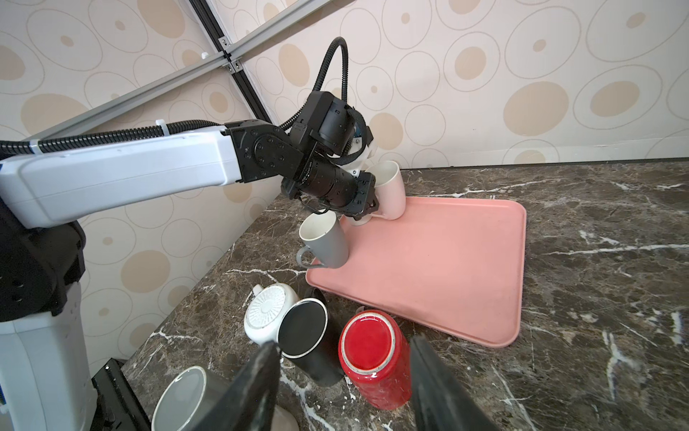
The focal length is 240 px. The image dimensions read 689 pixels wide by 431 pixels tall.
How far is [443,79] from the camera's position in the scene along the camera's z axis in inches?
21.04

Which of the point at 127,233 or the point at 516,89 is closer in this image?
the point at 516,89

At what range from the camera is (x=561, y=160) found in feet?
1.687

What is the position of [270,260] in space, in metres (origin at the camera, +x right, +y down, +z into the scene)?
(-0.190, 0.112, 0.628)

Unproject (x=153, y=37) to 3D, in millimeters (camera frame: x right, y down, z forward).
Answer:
(-488, -421, 617)

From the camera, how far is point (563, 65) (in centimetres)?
42.7

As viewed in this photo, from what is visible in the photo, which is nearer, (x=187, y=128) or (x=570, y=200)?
(x=187, y=128)

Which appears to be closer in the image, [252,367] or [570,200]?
[252,367]

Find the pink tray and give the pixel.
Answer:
(448, 268)

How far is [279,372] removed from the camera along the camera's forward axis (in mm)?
97

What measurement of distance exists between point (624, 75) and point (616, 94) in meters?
0.029

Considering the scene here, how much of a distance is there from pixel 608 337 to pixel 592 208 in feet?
0.688

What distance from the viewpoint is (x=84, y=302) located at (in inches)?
21.35

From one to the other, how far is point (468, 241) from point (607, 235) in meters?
0.185

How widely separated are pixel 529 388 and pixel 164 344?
69.0 centimetres

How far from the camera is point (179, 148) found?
0.237 m

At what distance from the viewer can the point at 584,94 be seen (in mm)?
438

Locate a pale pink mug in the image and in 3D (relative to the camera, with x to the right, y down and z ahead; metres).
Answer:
(390, 190), at (0.091, -0.043, 0.469)

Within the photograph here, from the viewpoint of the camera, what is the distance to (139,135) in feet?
0.777
